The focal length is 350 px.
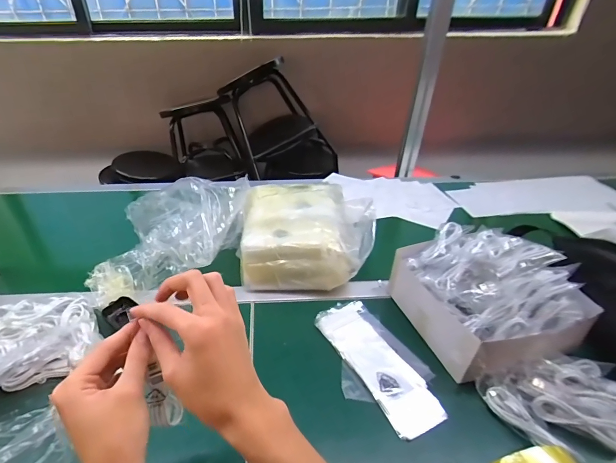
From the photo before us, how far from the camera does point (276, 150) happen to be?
1.510 m

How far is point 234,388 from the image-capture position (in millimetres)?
268

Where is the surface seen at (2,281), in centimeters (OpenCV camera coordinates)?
(-173.9, 28.6, 182.8)

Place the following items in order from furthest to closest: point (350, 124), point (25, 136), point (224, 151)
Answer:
point (25, 136)
point (350, 124)
point (224, 151)

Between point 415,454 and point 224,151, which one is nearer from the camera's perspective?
point 415,454

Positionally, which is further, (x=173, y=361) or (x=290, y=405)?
(x=290, y=405)

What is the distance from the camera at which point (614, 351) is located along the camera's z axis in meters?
0.521

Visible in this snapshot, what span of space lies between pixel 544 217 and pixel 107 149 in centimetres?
230.4

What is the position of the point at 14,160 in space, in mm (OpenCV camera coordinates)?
(-1781, -430, 1992)

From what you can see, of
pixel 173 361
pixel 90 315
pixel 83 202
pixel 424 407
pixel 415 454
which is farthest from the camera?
pixel 83 202

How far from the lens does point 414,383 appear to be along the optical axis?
477mm

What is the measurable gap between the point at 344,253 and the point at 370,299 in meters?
0.111

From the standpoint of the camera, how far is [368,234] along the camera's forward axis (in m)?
0.609

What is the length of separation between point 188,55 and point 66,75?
2.342 feet

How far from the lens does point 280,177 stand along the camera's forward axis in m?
1.765

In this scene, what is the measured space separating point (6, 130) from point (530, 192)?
8.483 feet

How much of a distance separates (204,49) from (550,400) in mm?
2036

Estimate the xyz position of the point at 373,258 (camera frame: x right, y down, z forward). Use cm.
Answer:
(17.8, 7.8, 98.2)

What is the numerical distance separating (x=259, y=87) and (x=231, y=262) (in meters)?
1.130

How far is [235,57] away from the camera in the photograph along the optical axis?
1880 millimetres

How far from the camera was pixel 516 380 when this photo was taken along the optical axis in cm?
48.3

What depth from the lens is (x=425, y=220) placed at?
0.861 metres

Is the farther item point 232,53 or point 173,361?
point 232,53
